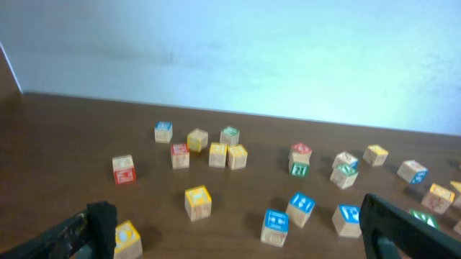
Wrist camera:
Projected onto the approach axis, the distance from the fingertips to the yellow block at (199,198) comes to 0.181 meters.
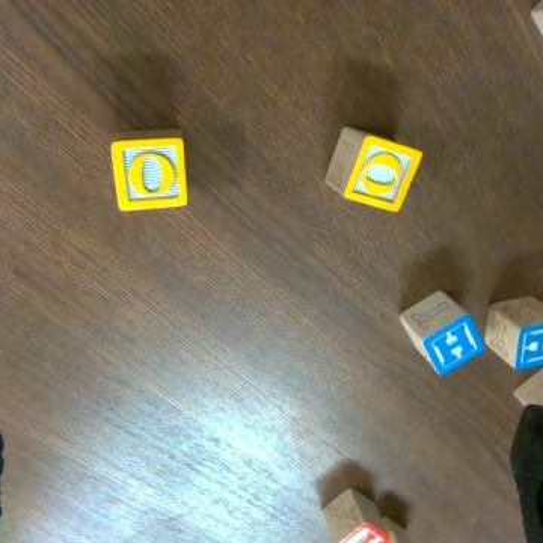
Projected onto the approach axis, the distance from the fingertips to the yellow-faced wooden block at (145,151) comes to 0.137 meters.
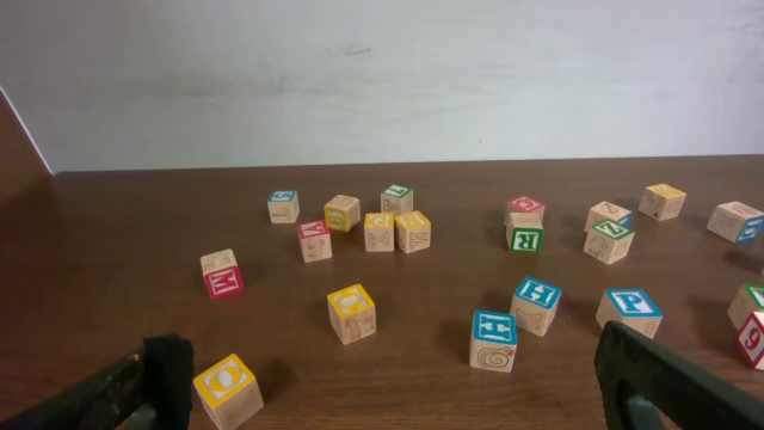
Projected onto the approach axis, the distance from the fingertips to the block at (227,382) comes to 0.104 meters.
